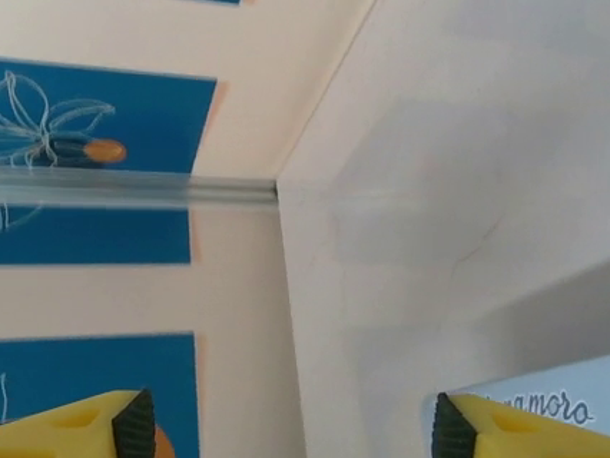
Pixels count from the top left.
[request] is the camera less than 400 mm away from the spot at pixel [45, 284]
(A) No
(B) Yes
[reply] A
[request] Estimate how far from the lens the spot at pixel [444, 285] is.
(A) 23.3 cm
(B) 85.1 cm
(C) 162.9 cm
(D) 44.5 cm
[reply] D
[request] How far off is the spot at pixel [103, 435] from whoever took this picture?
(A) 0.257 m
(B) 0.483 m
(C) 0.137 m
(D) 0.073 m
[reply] D
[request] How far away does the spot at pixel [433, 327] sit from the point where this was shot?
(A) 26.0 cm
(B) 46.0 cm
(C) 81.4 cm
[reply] B
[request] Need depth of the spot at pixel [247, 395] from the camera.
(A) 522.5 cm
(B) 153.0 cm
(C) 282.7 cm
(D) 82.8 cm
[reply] D
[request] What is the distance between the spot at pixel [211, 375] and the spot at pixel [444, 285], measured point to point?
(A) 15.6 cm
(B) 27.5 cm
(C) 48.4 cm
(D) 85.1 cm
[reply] C
